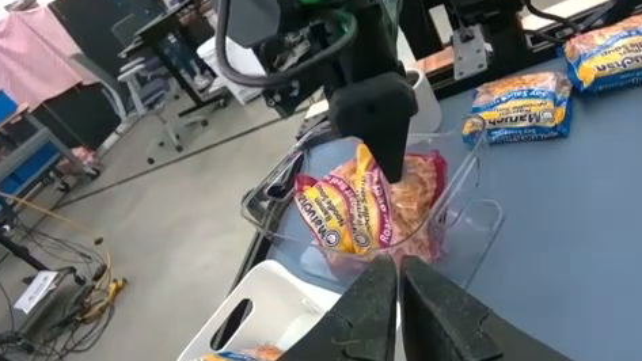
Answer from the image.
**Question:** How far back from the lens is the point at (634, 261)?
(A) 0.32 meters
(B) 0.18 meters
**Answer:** (A) 0.32 meters

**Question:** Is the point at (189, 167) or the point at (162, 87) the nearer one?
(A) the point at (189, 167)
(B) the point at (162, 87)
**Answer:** (A) the point at (189, 167)

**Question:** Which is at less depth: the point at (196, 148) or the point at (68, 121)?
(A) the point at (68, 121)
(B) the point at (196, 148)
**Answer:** (B) the point at (196, 148)

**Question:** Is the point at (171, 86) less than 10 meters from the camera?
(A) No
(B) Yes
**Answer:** (B) Yes

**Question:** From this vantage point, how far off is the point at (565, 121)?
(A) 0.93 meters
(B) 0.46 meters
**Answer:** (B) 0.46 meters

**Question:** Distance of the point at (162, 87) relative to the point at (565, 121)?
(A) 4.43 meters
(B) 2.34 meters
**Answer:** (A) 4.43 meters

